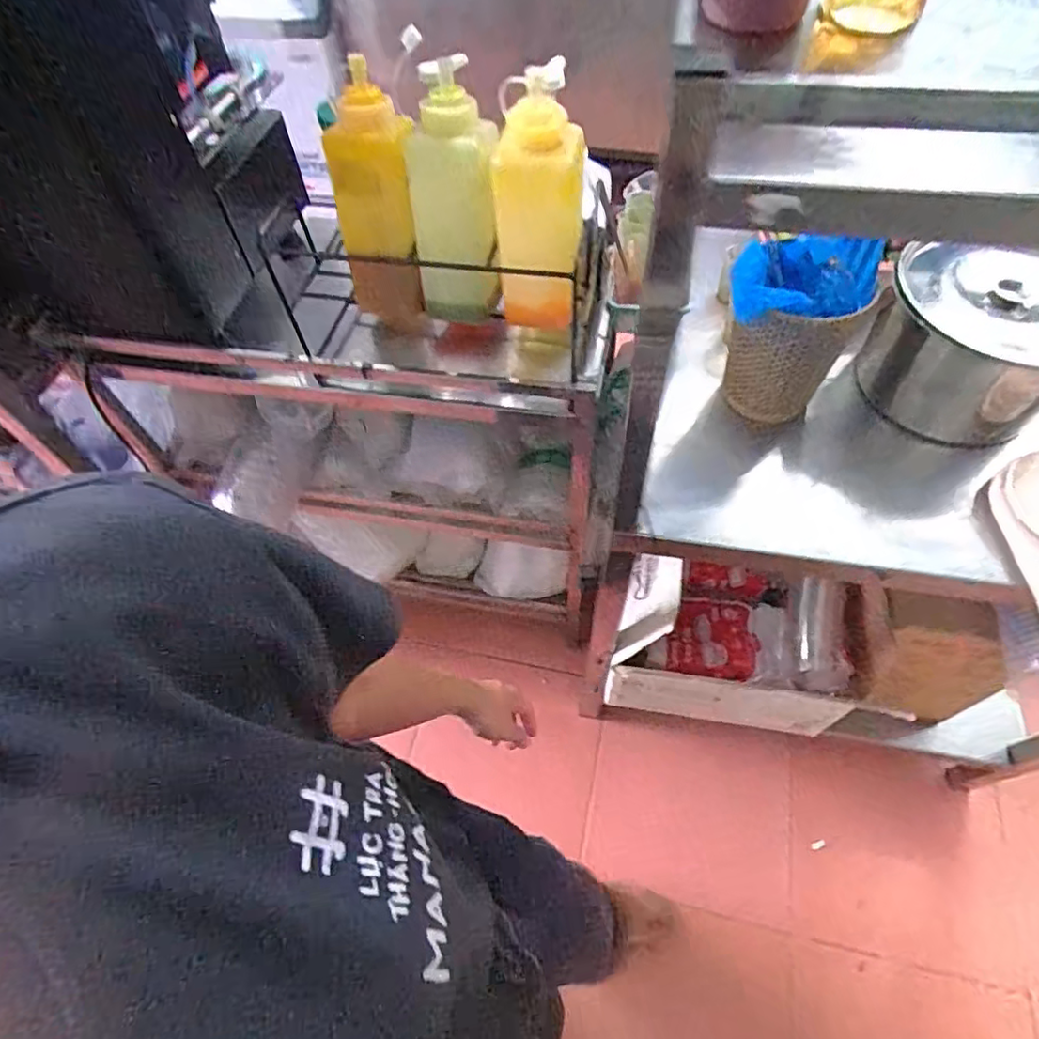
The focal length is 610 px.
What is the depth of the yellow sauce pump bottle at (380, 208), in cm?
66.1
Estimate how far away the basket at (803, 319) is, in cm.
70.1
